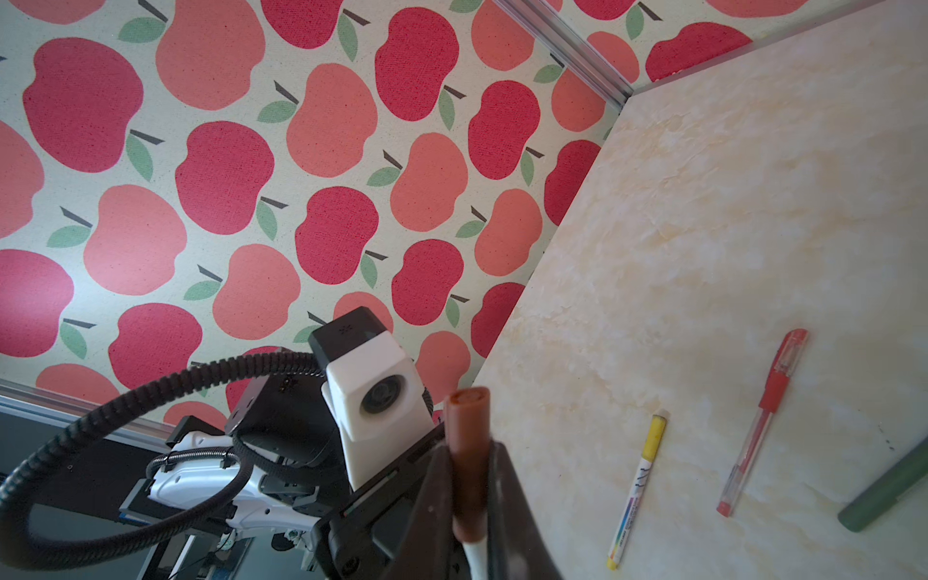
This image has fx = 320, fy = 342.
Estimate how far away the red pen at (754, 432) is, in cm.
24.4
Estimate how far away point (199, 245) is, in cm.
58.6
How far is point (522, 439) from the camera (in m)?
0.498
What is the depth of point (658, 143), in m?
0.516
